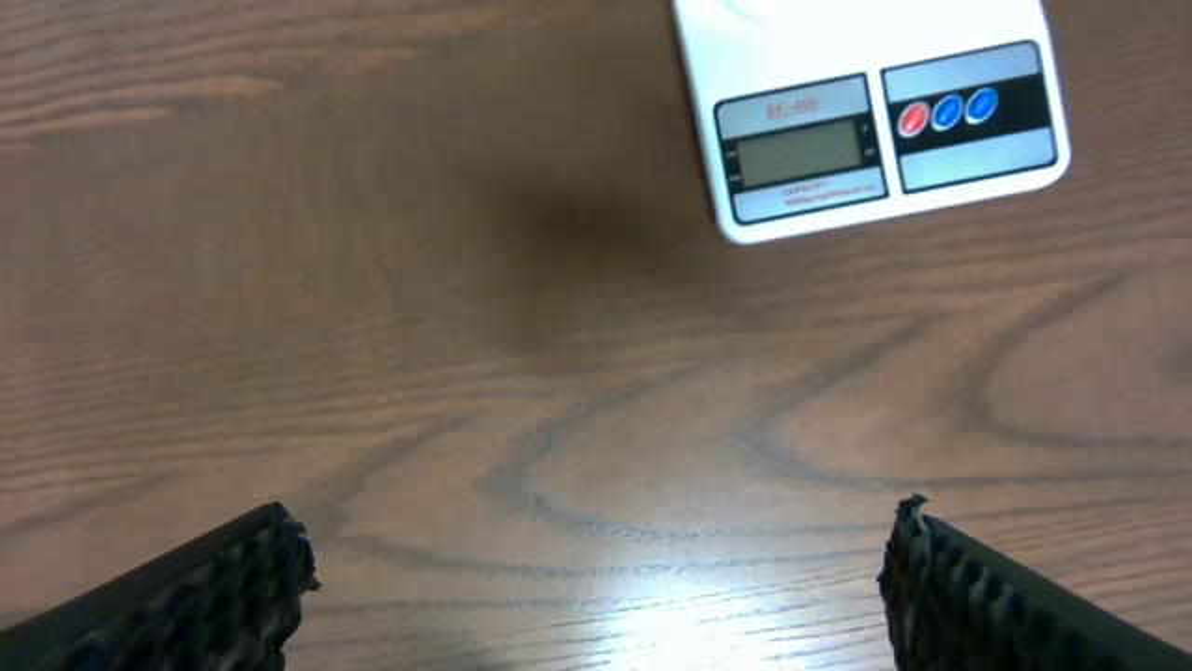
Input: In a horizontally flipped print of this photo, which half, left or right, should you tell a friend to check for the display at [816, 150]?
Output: left
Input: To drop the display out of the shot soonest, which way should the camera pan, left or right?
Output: left
